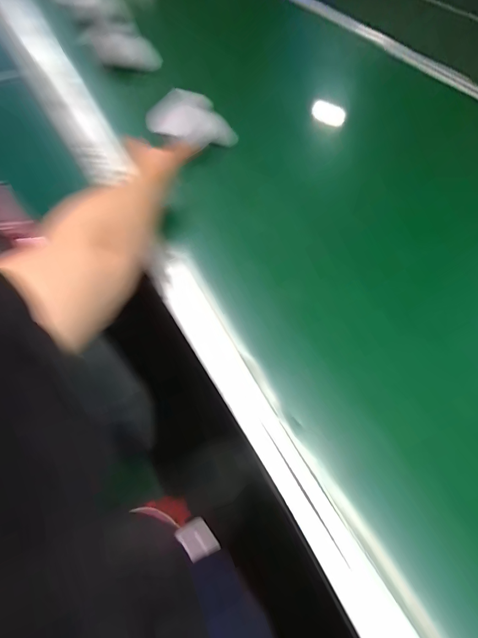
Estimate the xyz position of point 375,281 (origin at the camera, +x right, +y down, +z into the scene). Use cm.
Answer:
(26.5, -7.2, 63.2)

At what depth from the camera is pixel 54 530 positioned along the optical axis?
57.8cm

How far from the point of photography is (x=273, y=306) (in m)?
0.642

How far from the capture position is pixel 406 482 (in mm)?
570

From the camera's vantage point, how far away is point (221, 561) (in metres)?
0.572

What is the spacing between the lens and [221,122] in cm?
63.9

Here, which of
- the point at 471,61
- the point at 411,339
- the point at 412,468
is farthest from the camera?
the point at 471,61

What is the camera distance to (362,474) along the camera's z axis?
1.981 feet

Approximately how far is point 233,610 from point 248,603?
25 millimetres

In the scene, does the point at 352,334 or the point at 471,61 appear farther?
the point at 471,61

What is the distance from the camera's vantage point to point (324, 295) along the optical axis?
64.5 cm

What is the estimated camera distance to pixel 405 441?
602 millimetres

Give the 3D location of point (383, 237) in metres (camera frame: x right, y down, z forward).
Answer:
(0.264, -0.148, 0.598)

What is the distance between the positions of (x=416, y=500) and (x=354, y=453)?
0.123 meters

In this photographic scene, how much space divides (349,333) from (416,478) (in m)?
0.285

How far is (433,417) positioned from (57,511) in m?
0.704

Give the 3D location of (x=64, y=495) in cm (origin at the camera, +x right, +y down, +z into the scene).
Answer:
(-31.3, 31.9, 59.1)

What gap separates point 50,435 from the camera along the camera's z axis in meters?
0.576

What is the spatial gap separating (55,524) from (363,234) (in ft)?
2.481

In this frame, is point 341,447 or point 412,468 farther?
point 341,447

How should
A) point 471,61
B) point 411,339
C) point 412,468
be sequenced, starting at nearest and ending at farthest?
point 412,468 → point 411,339 → point 471,61

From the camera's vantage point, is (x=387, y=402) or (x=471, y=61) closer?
(x=387, y=402)

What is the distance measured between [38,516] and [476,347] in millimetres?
837
